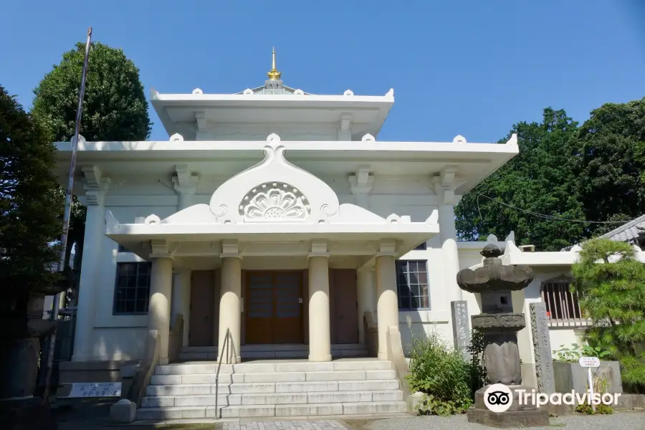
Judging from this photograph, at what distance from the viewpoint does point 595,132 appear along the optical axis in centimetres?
2803

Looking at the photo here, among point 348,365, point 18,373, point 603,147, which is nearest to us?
point 18,373

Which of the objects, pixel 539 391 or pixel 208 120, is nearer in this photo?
pixel 539 391

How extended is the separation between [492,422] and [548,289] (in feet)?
20.1

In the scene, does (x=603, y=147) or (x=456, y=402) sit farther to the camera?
(x=603, y=147)

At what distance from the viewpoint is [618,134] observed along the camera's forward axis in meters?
27.0

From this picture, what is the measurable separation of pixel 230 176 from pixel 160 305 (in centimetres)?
454

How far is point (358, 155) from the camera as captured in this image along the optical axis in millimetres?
13023

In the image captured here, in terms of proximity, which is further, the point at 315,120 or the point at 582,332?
the point at 315,120

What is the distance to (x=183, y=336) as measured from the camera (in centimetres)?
1249

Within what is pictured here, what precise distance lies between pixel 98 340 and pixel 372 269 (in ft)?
23.1

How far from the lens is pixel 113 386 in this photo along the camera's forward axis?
36.3 ft

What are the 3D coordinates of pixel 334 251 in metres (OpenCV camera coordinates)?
(0.26, 0.80, 11.02)

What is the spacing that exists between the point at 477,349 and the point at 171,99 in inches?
411

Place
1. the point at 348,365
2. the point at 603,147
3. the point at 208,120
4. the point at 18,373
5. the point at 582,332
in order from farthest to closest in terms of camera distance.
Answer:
the point at 603,147 → the point at 208,120 → the point at 582,332 → the point at 348,365 → the point at 18,373

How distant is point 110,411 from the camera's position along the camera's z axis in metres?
8.46

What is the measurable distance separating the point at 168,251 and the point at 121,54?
13.0 meters

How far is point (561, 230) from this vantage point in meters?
28.4

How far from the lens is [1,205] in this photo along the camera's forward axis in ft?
25.8

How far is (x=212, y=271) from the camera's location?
13.3m

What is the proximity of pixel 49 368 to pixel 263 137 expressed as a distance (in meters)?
8.27

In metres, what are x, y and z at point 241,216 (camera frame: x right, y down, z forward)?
(-1.65, 0.04, 10.40)

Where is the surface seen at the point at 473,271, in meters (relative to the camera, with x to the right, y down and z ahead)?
(2.52, 0.95, 8.48)
